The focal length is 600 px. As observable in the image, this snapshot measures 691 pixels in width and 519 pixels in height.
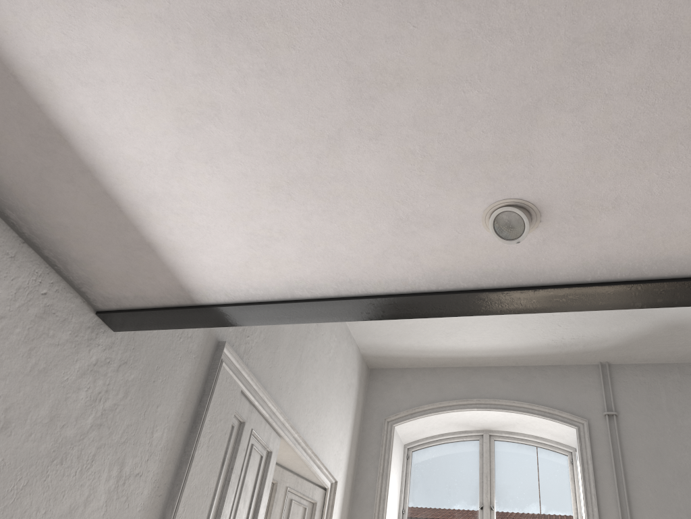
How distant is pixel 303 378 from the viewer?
4982mm

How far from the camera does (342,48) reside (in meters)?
1.51

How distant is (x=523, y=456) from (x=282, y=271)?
4.87m

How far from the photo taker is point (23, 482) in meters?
2.28

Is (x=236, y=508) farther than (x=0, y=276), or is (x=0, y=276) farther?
(x=236, y=508)

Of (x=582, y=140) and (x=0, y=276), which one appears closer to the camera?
(x=582, y=140)

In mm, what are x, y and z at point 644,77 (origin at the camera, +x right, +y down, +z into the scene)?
(723, -453, 1449)

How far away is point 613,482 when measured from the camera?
535 cm

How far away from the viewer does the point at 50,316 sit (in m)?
2.47

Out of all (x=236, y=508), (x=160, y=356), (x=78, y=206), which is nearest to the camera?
(x=78, y=206)

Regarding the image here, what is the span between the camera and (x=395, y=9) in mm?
1406

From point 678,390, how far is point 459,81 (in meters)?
5.32

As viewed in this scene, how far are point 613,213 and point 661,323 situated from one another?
13.8 feet

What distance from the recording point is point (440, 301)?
2256mm

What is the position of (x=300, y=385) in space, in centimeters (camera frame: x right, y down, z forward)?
(-37, 99, 490)

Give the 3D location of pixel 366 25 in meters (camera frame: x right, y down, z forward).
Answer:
(0.05, -0.58, 1.45)

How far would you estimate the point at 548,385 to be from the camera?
20.0 ft

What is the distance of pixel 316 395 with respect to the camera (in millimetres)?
5230

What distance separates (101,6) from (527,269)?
4.98 feet

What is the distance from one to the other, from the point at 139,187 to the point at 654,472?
17.0 ft

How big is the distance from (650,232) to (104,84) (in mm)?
1679

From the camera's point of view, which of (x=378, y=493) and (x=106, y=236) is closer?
(x=106, y=236)

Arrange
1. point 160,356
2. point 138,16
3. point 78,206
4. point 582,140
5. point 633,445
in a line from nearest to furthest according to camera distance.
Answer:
point 138,16 < point 582,140 < point 78,206 < point 160,356 < point 633,445
